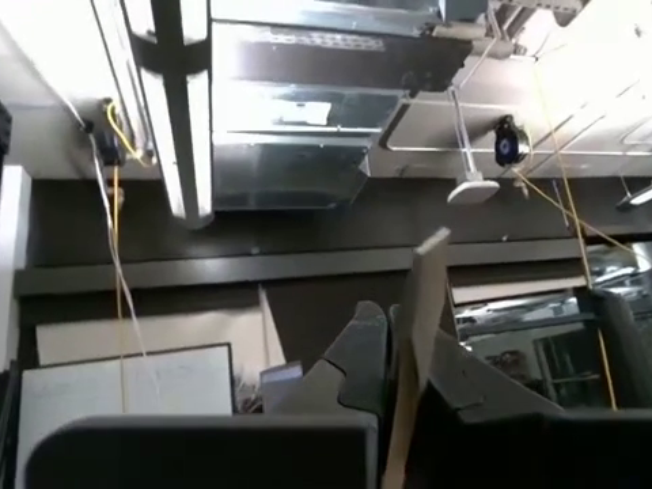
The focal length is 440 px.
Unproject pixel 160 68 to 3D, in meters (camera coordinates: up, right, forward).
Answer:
(0.500, -0.468, 1.266)

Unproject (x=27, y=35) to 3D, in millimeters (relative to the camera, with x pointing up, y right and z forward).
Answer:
(998, -1425, 2148)

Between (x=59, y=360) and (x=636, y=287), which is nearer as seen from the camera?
(x=59, y=360)

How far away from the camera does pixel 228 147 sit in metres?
2.539

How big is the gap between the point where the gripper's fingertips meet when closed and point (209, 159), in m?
1.845

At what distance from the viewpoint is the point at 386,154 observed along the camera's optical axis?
138.28 inches

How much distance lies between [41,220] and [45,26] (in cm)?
156.8

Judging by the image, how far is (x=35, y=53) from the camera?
2.253m

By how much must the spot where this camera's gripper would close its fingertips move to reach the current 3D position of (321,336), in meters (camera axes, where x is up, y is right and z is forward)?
(-0.678, -0.047, 3.234)

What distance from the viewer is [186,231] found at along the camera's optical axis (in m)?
3.369

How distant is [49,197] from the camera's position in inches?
128.79

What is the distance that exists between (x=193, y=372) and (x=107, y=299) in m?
0.939

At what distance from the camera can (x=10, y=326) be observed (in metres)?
2.880

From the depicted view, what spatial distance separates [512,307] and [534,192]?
3.684 ft

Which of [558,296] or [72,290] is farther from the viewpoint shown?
[558,296]

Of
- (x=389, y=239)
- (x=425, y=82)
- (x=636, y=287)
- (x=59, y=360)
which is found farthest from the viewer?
(x=636, y=287)

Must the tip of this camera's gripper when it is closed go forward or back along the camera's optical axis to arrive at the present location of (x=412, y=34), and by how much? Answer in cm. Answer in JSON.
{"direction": "forward", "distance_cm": 176.3}

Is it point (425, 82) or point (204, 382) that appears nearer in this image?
point (425, 82)

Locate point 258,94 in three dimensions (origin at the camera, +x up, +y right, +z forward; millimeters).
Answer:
(725, -322, 2137)

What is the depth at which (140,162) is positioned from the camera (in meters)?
3.004

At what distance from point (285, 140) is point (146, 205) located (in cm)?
145.9

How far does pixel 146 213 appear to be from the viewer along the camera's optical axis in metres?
3.362

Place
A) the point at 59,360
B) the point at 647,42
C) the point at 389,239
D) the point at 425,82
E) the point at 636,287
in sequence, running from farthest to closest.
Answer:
the point at 636,287, the point at 389,239, the point at 59,360, the point at 647,42, the point at 425,82

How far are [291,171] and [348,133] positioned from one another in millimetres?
529

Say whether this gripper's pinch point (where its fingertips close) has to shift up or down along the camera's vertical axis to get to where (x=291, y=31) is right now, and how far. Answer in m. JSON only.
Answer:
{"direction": "up", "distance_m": 0.890}

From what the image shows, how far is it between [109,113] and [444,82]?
1913mm

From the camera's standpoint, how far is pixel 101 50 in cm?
225.9
